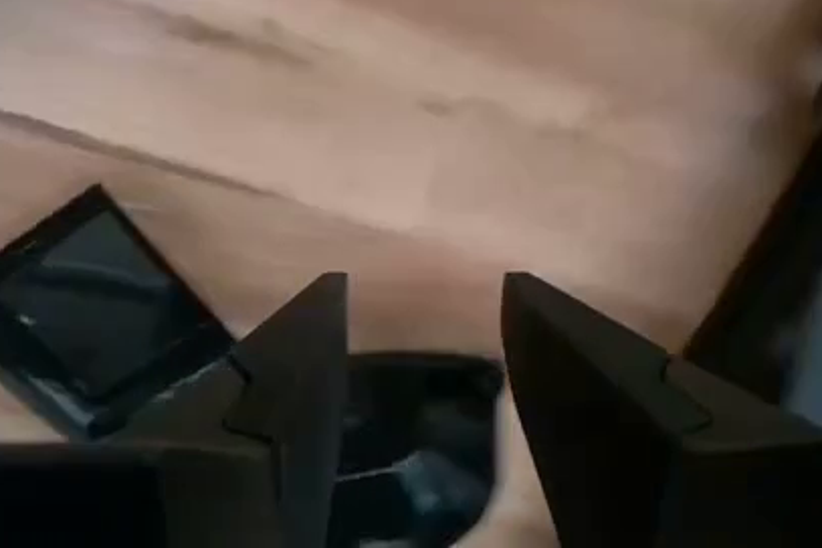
Query: Hit the square plate seen at (87, 306) sideways toward the nearest side edge of the frame. Which way is that, right or left?
Result: Left.
Query: Scanning sideways across the image, starting from which edge, left or right, would the square plate seen at (87, 306) turn up later?
Result: Right.
